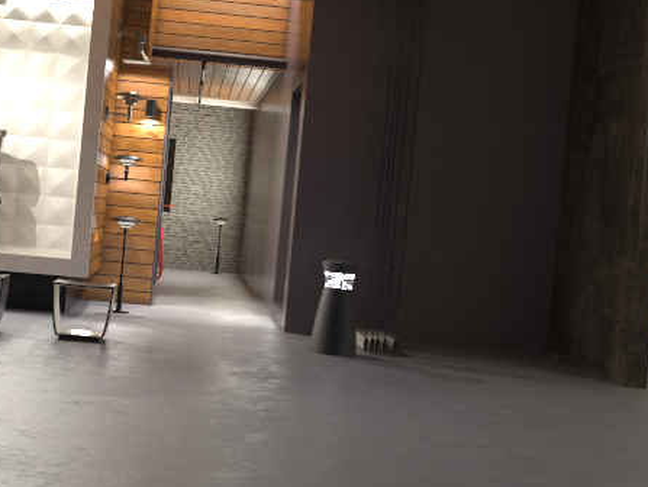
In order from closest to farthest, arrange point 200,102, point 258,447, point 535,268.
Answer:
point 258,447
point 535,268
point 200,102

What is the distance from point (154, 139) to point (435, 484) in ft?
25.6

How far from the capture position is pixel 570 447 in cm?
627

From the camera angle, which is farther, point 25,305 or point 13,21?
point 13,21

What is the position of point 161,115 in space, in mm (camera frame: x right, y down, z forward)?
(-1562, -1235, 12278)

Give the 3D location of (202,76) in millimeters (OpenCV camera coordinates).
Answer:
(-1339, -1841, 14044)

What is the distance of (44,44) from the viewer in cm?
1207

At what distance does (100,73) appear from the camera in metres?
10.5

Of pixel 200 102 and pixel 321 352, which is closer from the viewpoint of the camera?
pixel 321 352

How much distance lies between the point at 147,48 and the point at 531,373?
201 inches

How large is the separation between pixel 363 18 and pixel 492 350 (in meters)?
3.03

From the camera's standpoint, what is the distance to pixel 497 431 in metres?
6.55

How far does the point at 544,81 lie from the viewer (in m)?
11.0

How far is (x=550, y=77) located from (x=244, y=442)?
6.39 metres

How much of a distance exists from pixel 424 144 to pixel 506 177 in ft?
2.51

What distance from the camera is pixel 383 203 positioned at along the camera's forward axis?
977cm

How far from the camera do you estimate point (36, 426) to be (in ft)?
17.8

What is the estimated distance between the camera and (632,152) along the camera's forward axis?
9396 millimetres

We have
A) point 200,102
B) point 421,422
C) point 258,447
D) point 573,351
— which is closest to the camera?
point 258,447

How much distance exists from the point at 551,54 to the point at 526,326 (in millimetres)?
2340

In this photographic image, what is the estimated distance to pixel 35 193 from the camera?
477 inches

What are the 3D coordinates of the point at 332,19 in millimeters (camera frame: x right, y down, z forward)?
(72, -1894, 10836)

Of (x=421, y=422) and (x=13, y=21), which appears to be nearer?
(x=421, y=422)
